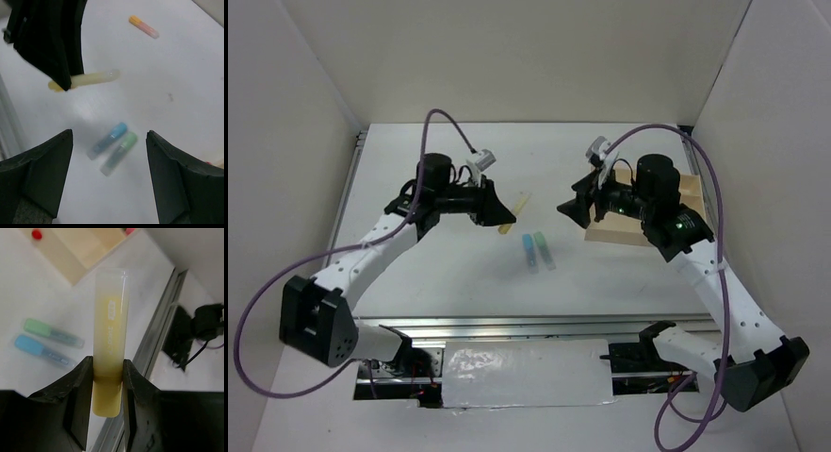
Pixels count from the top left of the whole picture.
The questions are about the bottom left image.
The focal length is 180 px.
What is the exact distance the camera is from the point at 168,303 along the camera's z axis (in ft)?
2.01

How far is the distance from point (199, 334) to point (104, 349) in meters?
0.42

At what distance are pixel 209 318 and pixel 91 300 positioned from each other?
298 millimetres

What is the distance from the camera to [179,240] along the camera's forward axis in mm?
639

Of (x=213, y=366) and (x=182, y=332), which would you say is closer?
(x=182, y=332)

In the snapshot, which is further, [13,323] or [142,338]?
[142,338]

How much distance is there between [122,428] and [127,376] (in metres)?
0.35

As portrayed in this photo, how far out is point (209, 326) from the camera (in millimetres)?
450

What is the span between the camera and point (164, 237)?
0.65 metres

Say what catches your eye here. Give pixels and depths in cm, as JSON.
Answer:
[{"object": "yellow stick", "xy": [109, 326], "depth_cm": 13.1}]

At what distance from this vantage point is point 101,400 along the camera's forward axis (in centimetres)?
14.1

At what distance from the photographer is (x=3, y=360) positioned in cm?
30.4

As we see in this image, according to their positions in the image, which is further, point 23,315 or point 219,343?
point 219,343

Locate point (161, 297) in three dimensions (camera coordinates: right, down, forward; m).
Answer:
(0.161, -0.137, 0.591)

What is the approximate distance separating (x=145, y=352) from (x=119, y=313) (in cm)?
38.3

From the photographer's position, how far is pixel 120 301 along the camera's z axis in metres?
0.12

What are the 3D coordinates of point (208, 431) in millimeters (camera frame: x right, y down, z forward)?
(16, 15, 29)

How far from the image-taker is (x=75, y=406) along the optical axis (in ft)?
0.25
